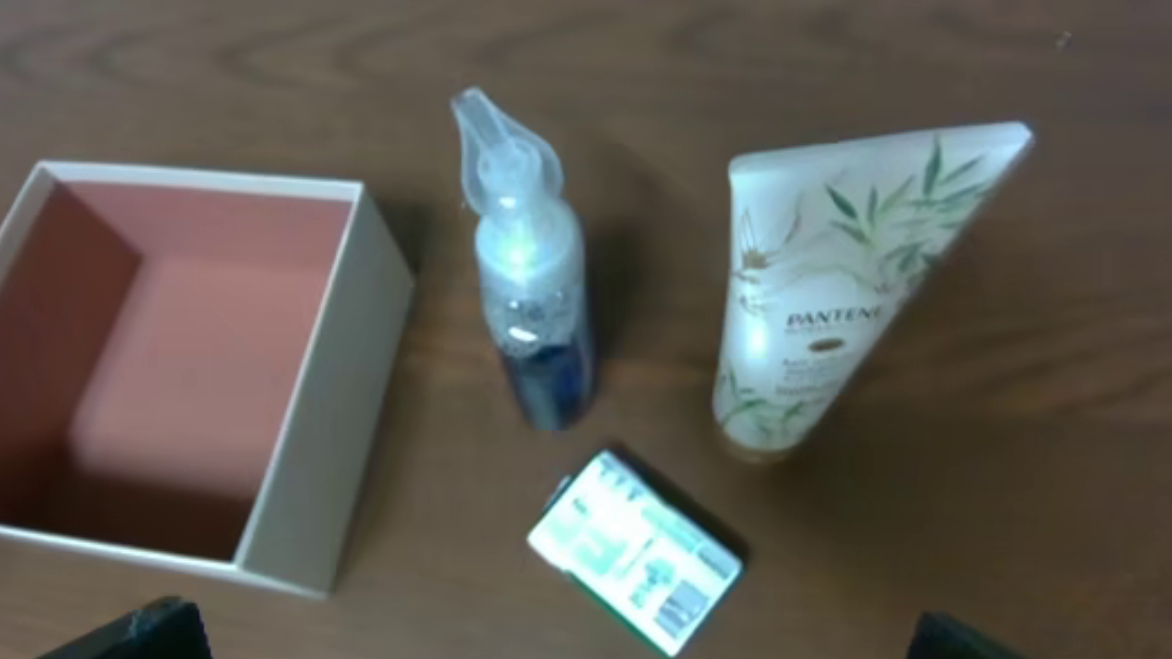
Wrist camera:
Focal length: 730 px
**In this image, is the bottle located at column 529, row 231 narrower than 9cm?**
yep

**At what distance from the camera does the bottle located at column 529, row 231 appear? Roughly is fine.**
28cm

